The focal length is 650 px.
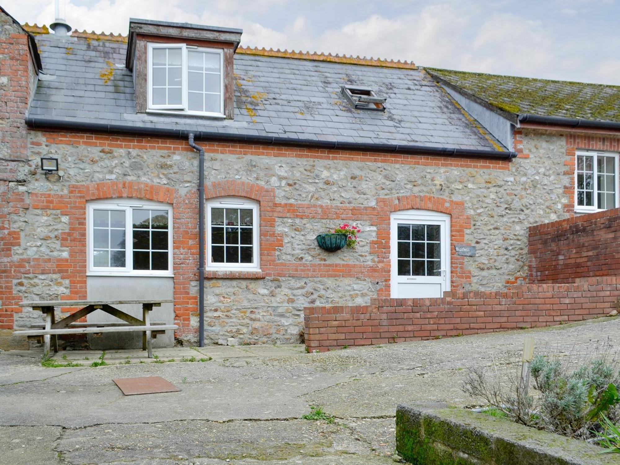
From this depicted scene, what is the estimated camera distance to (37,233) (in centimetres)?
1012

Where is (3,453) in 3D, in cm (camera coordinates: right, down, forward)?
(-192, 139, 408)

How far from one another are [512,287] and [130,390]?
22.1ft

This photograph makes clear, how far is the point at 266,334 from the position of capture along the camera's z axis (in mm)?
10922

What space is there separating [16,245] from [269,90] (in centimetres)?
553

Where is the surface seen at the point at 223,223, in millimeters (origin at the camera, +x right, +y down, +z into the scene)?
(-1485, -156, 11094)

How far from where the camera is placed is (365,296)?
37.8 ft

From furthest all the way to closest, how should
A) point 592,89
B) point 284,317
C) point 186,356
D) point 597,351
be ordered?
point 592,89 → point 284,317 → point 186,356 → point 597,351

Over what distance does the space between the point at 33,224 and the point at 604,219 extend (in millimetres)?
9263

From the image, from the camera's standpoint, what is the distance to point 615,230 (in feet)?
34.9

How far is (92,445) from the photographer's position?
4.25 meters

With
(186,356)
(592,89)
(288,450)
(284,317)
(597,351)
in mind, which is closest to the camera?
(288,450)

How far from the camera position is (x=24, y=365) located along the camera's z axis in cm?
793

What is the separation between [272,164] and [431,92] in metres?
4.82

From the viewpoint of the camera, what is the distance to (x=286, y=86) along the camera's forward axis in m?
13.1

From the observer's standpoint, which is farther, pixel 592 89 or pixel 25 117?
pixel 592 89

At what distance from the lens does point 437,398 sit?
17.9 feet

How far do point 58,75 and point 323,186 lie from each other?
16.9 feet

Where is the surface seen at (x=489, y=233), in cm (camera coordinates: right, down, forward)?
(339, 1, 1226)

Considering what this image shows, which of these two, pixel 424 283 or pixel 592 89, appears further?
pixel 592 89

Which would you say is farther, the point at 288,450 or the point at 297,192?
the point at 297,192

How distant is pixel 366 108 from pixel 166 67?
13.0ft

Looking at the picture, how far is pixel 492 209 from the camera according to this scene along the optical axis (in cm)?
1230
